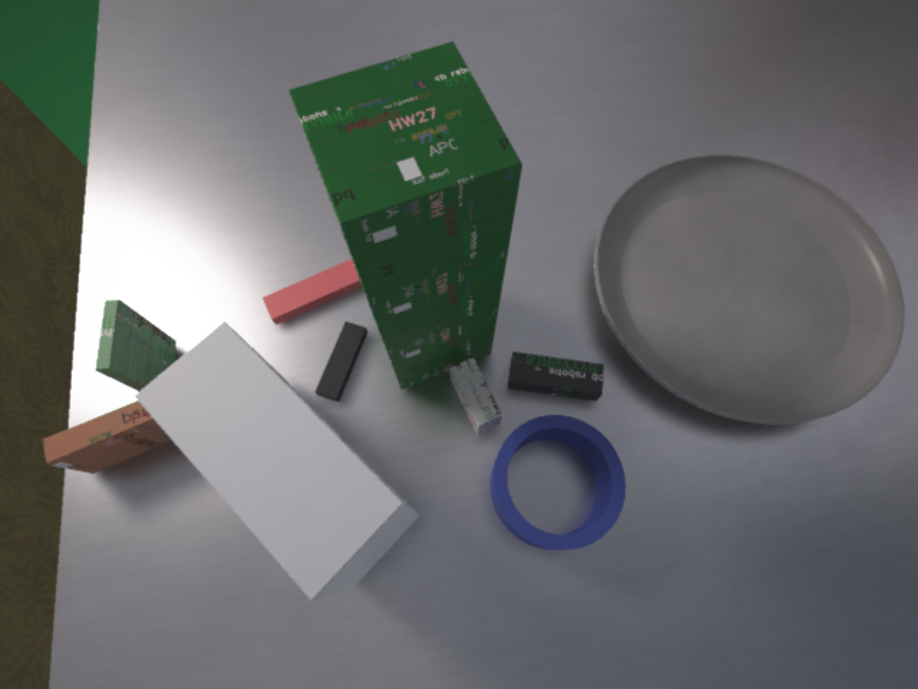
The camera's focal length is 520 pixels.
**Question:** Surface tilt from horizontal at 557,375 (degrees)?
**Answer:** 0

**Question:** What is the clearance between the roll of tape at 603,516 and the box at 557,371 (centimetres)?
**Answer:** 3

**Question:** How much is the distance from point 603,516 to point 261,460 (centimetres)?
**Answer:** 23

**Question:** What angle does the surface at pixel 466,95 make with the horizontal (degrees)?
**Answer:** 0

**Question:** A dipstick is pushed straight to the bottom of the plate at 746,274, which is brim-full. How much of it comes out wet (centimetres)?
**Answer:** 2

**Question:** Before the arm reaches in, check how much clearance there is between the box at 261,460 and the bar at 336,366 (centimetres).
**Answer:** 1

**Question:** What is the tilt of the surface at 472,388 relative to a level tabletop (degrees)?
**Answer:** 0

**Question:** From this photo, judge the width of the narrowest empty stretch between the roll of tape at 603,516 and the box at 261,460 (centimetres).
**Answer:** 6

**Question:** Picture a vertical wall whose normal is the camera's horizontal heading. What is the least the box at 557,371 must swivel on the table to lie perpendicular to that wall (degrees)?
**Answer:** 81

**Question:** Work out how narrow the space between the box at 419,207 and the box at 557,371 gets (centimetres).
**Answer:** 2

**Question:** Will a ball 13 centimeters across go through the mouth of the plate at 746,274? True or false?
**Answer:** True

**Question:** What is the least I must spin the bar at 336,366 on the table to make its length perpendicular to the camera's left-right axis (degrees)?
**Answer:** 18

